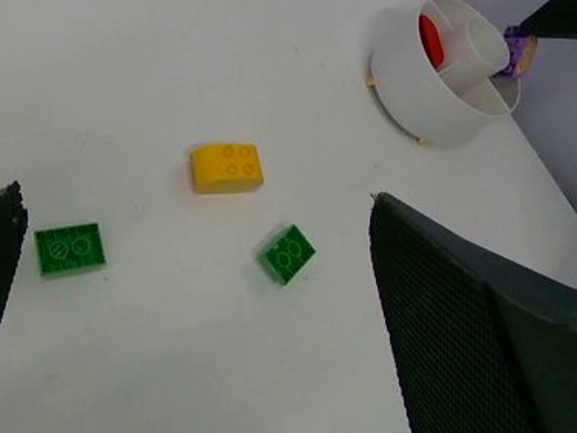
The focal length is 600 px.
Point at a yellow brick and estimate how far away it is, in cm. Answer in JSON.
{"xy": [224, 168], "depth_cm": 50.0}
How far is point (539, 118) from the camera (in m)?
0.816
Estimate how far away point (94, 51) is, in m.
0.530
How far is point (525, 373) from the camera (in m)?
0.073
